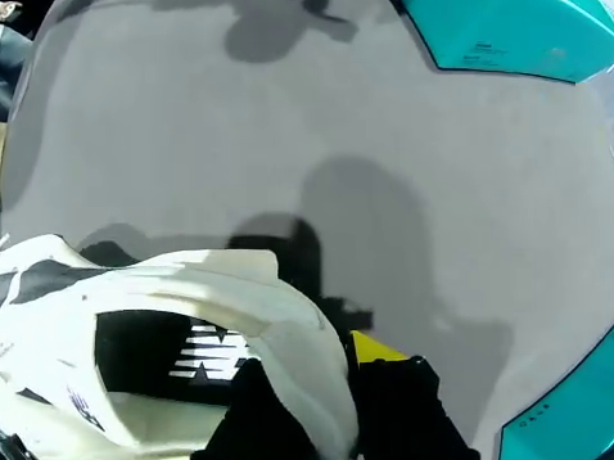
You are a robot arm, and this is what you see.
| 3D distance between the spot at pixel (441, 330) and the spot at pixel (397, 269) | 7.1 cm |
| the spot at pixel (392, 125) observed depth | 20.9 cm |
| est. distance the spot at pixel (470, 294) to the spot at pixel (478, 351) | 6.0 cm |
| the spot at pixel (470, 294) depth (from camera) | 20.3 cm |
